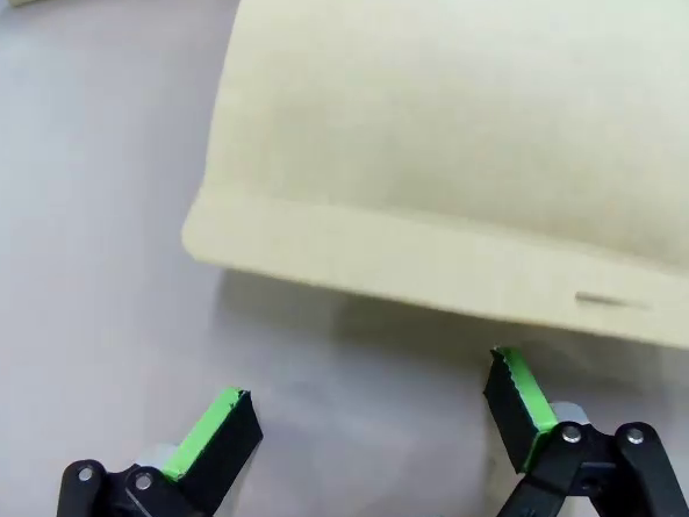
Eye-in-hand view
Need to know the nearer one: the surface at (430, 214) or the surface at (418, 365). surface at (430, 214)
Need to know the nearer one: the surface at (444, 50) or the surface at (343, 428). surface at (444, 50)
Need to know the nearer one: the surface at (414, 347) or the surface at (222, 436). surface at (222, 436)
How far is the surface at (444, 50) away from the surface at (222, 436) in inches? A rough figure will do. 5
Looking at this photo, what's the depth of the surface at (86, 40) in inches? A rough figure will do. 8
